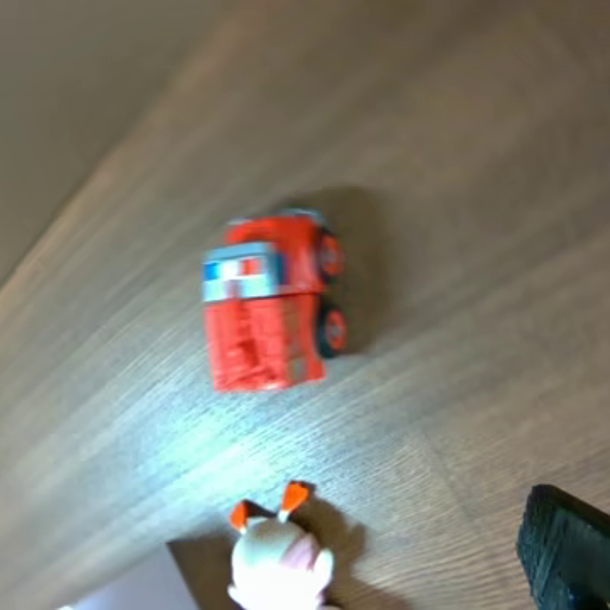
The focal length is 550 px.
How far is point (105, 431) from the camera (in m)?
0.436
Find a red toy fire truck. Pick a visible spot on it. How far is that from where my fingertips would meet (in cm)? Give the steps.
Where the fingertips would meet: at (261, 505), depth ~ 9.5 cm
Red toy fire truck: at (277, 327), depth ~ 27.4 cm
Forward = object depth - fingertip depth = 27.4 - 9.5 = 17.9 cm
Right of the fingertips ~ 0.7 cm
Down from the fingertips ~ -2.3 cm
Total distance = sqrt(forward**2 + right**2 + down**2) = sqrt(17.9**2 + 0.7**2 + (-2.3)**2) = 18.1 cm
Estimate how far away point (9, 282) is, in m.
0.490
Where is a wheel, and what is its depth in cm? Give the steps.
Pixel: (329, 316)
Edges: (331, 304), (331, 356)
Size in pixels = 356 - 304 = 52 px
Actual size ~ 3.0 cm
Distance from the camera = focal length * actual size / size in pixels = 550 * 3.0 / 52 = 31.7 cm
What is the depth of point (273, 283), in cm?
27.5
